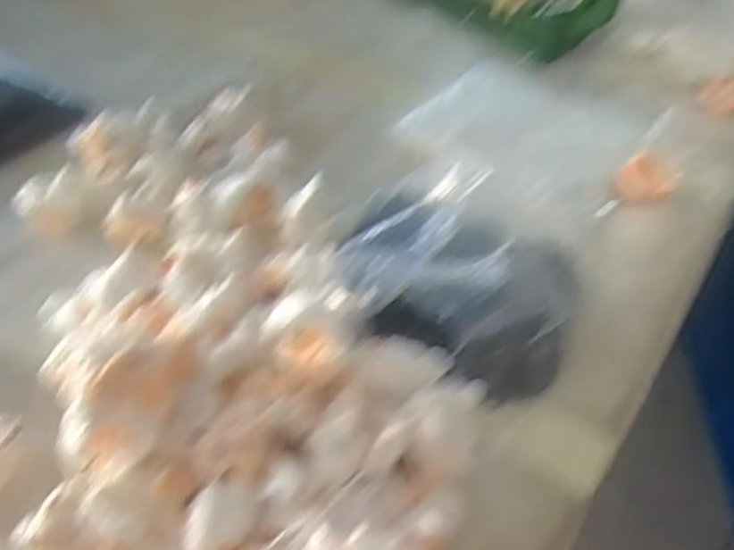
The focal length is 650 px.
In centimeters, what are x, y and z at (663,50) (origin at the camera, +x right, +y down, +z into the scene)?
(31.5, -23.9, 69.5)

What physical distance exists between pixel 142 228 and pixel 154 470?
0.249 metres

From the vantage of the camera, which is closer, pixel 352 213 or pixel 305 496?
pixel 305 496

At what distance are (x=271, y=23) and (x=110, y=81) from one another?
21.5cm

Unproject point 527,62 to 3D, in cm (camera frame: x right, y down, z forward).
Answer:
(18.0, -23.9, 73.4)

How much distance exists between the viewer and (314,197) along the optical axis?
0.529m

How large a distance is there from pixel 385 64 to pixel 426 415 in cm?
53.0

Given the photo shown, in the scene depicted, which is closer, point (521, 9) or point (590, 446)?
point (590, 446)

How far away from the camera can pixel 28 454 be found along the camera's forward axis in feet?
1.314

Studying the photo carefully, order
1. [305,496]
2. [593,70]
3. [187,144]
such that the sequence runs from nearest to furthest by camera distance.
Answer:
[305,496] < [187,144] < [593,70]

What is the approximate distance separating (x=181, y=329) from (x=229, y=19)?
57.1 centimetres

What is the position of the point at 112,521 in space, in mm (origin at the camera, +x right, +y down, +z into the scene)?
(-133, 129, 341)

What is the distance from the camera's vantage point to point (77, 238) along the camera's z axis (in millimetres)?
551

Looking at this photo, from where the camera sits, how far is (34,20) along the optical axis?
2.712ft

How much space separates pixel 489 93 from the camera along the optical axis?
668 millimetres

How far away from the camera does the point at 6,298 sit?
0.514 m

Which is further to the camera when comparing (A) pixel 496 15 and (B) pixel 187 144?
(A) pixel 496 15

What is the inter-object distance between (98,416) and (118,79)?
0.523 meters

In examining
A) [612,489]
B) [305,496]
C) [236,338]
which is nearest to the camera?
[305,496]

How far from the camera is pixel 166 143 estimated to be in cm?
59.6

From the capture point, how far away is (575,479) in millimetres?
391

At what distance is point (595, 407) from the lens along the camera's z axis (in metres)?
0.416

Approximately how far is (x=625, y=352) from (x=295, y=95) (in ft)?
1.469
